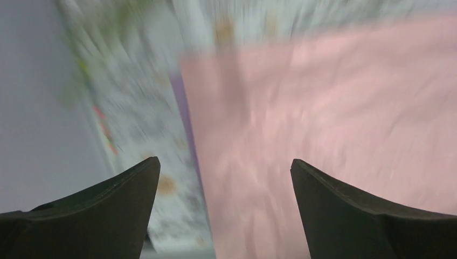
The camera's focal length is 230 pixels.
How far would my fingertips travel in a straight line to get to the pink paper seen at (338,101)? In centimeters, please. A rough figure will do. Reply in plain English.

approx 16 centimetres

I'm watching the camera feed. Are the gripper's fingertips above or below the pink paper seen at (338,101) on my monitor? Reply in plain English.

In the camera image, the gripper's fingertips are below the pink paper seen at (338,101).

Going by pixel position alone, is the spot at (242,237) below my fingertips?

yes

